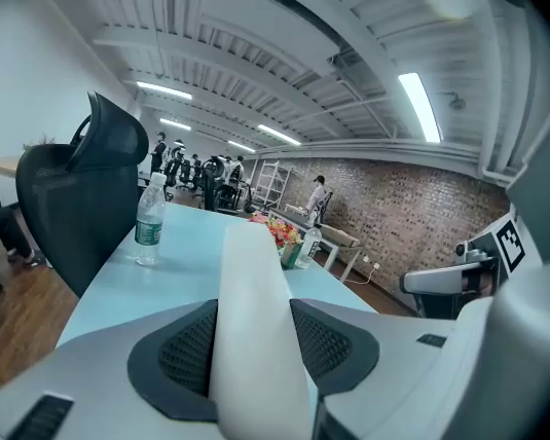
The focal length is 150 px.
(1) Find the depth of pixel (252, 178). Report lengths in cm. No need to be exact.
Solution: That's 509cm.
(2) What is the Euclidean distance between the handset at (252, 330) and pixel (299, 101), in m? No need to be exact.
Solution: approx 3.48m
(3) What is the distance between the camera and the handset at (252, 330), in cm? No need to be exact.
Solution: 9cm from the camera.
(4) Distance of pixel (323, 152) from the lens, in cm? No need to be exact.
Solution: I'd say 408cm.
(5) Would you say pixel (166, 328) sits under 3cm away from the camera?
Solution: no
